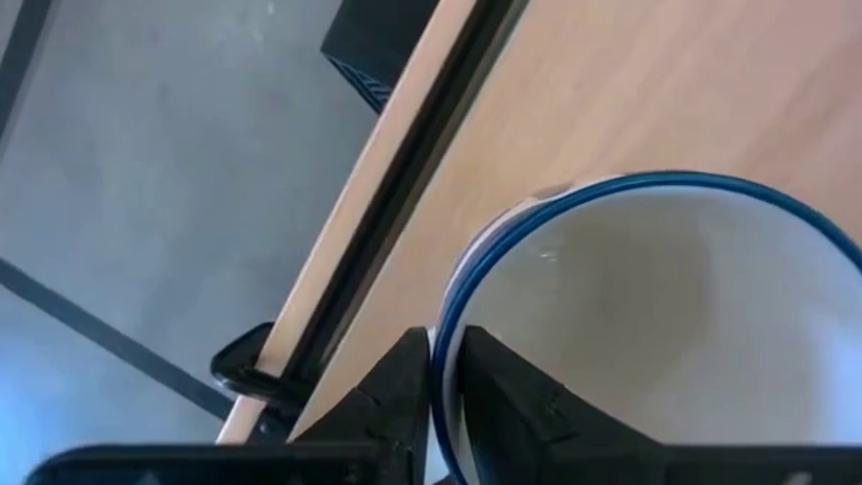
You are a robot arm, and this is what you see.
the blue lip L/R: right
Tool tip up/down in camera frame to the blue lip: up
